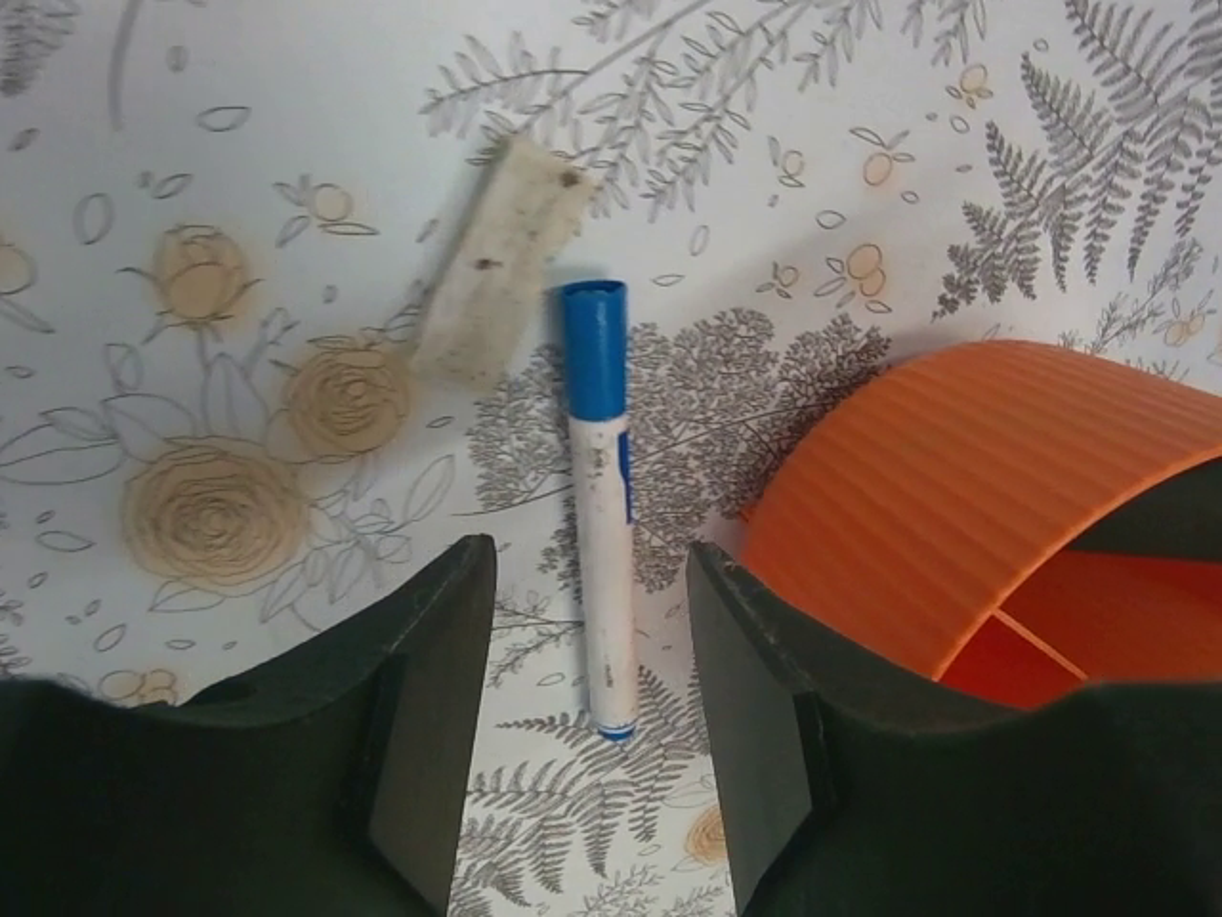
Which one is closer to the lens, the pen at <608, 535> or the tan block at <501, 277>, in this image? The tan block
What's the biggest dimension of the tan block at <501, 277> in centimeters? 5.2 cm
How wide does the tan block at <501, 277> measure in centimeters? 2.1 cm
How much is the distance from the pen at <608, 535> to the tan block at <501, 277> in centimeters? 7.7 cm
